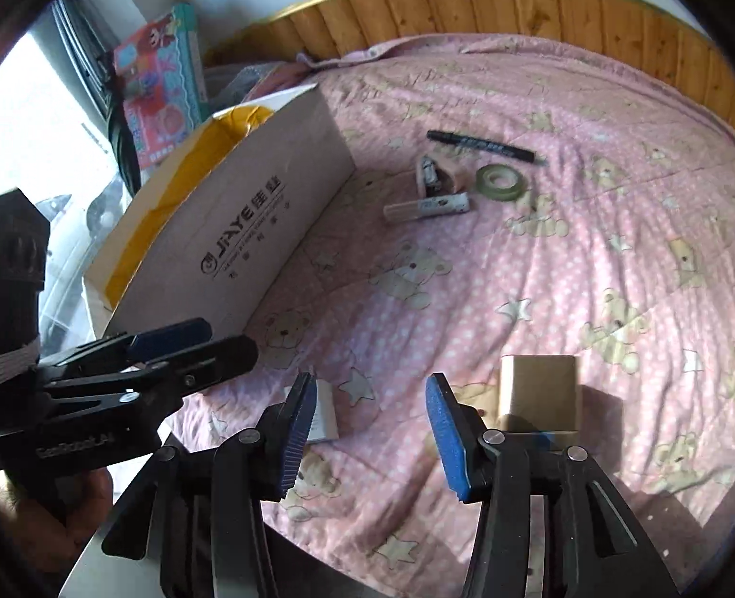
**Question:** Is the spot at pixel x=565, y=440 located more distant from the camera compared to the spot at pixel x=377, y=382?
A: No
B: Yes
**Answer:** A: No

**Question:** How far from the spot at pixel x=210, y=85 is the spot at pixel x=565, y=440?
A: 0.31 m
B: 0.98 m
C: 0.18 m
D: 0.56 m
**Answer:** B: 0.98 m

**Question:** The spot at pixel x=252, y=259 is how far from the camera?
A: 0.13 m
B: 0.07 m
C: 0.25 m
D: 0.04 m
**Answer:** C: 0.25 m

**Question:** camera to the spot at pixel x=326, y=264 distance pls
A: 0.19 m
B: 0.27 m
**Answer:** B: 0.27 m

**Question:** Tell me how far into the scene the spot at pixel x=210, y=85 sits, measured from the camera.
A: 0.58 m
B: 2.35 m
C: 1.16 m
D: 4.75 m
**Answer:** A: 0.58 m

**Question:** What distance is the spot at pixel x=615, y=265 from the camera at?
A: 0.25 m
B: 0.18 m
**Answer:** B: 0.18 m

